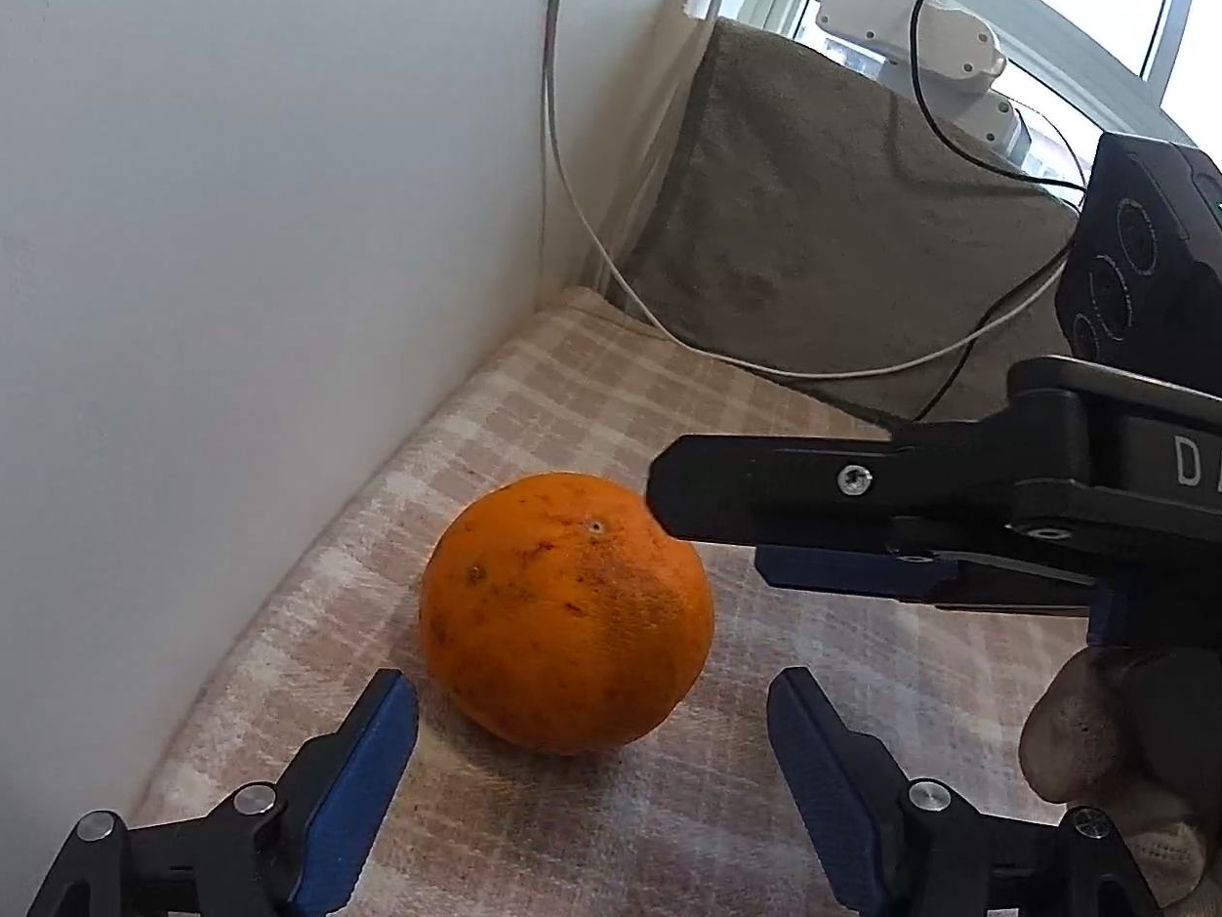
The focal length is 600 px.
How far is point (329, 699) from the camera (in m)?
0.13
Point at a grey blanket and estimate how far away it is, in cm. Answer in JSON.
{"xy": [815, 233], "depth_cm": 30.7}
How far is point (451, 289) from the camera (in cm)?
19.1
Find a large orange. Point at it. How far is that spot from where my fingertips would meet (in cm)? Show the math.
Where the fingertips would meet: pixel (595, 676), depth ~ 13.1 cm
Large orange: pixel (566, 617), depth ~ 11.8 cm
Ahead = object depth - fingertip depth = 11.8 - 13.1 = -1.3 cm
Right of the fingertips ~ -0.6 cm
Down from the fingertips ~ -1.5 cm
Total distance = sqrt(ahead**2 + right**2 + down**2) = sqrt((-1.3)**2 + (-0.6)**2 + (-1.5)**2) = 2.1 cm
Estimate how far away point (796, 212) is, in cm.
30.3
